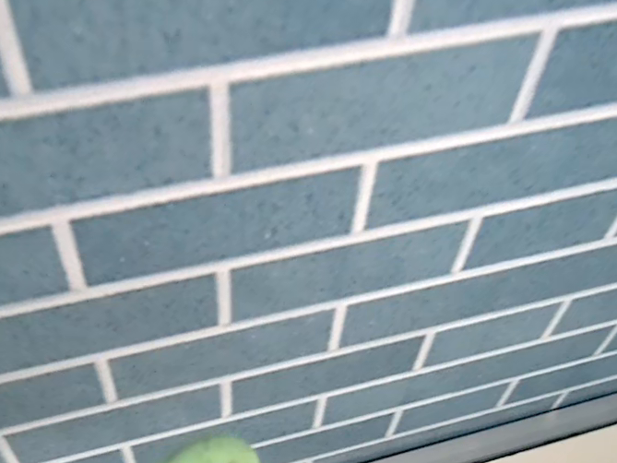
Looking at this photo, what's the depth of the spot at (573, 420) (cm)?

50.4 cm

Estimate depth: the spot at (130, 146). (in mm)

225 mm

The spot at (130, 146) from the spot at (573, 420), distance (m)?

0.427 m

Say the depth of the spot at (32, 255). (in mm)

237 mm

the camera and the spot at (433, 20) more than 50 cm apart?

no

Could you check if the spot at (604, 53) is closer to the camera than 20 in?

yes

